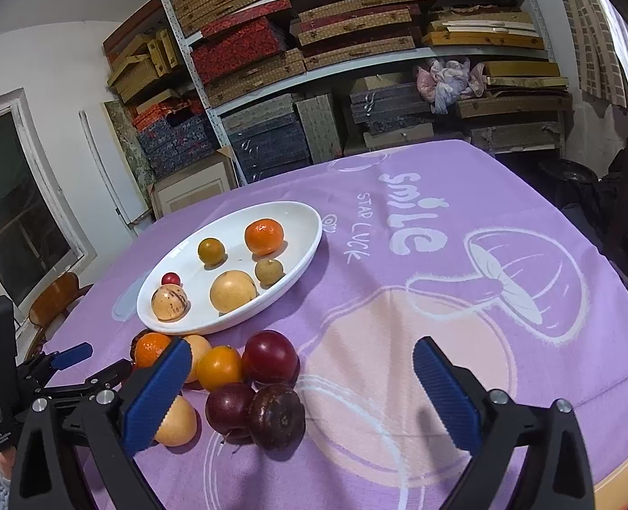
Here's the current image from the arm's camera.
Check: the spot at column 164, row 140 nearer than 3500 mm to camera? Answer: yes
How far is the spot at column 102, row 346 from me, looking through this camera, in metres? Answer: About 0.295 m.
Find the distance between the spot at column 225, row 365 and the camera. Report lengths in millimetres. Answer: 177 mm.
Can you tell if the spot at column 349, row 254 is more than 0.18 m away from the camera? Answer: yes
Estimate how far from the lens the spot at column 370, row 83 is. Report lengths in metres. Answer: The depth is 1.079 m.
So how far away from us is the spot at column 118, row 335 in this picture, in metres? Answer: The depth is 0.302 m.
